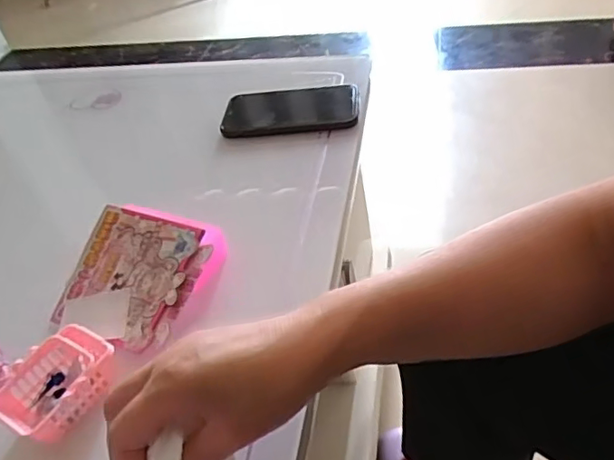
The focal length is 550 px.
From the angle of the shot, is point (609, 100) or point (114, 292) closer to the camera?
point (114, 292)

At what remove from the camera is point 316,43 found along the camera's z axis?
71.28 inches

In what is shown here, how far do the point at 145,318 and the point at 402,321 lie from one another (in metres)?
0.210

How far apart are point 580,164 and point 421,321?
1.409 metres

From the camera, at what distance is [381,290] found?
1.057ft

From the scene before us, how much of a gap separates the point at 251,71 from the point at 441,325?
1.704 ft

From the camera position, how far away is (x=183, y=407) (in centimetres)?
30.0

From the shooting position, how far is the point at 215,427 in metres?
0.305

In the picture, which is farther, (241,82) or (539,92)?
(539,92)

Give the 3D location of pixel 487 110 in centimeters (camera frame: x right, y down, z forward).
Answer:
(49.7, -33.1, 144.8)

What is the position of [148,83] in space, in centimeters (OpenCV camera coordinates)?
(-20.9, -19.7, 75.5)

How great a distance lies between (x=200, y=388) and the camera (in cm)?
30.0

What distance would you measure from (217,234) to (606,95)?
4.711 feet

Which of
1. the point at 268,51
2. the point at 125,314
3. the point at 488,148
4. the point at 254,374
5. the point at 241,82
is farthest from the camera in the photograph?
the point at 268,51

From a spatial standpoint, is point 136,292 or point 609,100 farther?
point 609,100

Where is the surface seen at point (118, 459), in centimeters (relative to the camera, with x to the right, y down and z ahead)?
(-9.7, 11.9, 31.1)

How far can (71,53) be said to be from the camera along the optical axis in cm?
218.9

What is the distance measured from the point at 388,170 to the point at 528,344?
1.257 meters

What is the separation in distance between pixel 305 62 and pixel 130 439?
1.751 feet

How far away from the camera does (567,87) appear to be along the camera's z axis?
1455 mm

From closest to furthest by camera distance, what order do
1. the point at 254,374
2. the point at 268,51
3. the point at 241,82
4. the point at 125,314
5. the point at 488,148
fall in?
1. the point at 254,374
2. the point at 125,314
3. the point at 241,82
4. the point at 488,148
5. the point at 268,51

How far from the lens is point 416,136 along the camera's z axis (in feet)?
5.011

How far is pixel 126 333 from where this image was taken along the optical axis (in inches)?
17.22
